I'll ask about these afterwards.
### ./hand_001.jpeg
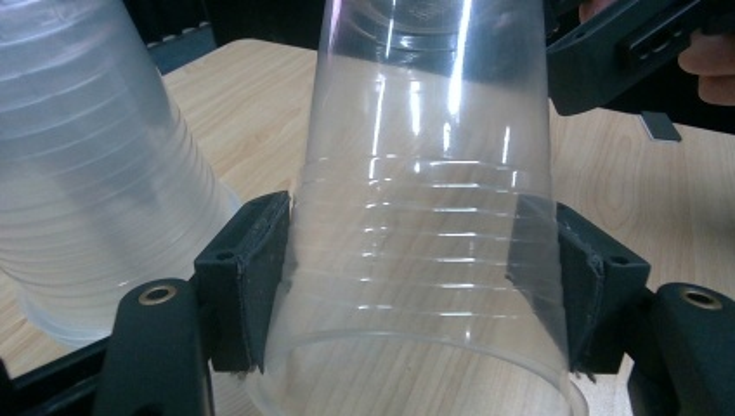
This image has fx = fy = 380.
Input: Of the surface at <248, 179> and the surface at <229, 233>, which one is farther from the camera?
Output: the surface at <248, 179>
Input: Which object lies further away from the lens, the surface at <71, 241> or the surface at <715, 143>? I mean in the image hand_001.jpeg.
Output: the surface at <715, 143>
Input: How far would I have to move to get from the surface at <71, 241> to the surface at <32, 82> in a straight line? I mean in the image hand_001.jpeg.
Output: 3.8 cm
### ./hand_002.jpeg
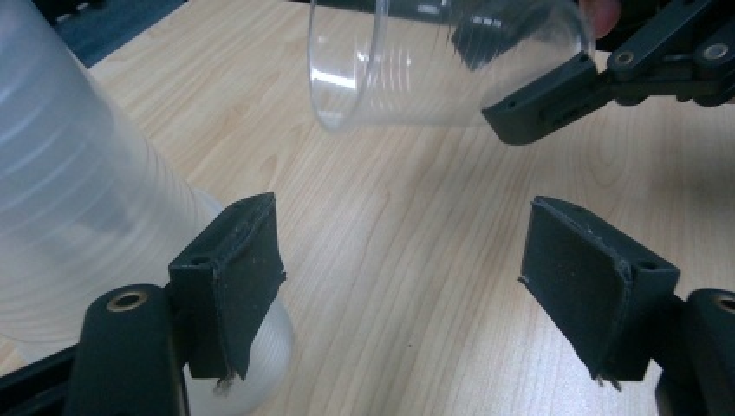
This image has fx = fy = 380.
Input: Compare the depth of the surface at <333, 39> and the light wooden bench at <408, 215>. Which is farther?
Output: the light wooden bench at <408, 215>
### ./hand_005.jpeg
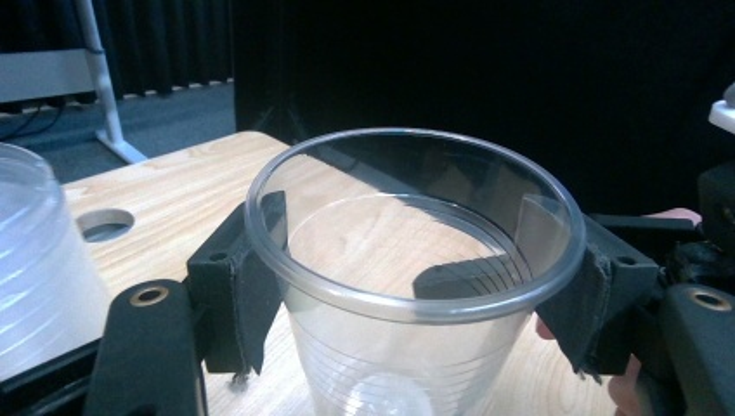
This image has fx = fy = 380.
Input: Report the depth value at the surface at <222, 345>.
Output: 7.6 cm
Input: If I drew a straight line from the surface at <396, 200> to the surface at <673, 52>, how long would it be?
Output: 88.6 cm
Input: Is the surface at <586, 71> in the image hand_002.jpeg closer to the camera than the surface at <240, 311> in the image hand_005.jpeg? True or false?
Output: false
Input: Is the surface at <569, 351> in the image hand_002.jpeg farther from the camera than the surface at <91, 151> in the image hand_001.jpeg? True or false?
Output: true
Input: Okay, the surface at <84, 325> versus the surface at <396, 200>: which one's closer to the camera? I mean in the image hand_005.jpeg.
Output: the surface at <84, 325>
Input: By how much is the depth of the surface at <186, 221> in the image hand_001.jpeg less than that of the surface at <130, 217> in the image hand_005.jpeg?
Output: 24.6 cm
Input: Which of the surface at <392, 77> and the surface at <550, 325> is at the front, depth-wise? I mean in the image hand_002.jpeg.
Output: the surface at <392, 77>
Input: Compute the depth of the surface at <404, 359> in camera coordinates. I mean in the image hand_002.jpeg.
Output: 19.0 cm
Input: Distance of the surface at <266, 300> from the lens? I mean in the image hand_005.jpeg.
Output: 8.6 cm
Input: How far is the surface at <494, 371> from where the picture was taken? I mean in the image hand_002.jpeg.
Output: 18.4 cm
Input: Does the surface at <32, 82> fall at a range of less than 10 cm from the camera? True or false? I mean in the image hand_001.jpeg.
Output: true
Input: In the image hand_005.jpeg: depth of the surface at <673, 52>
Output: 73.3 cm
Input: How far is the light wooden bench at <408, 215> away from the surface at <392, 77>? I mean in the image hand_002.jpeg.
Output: 13.7 cm
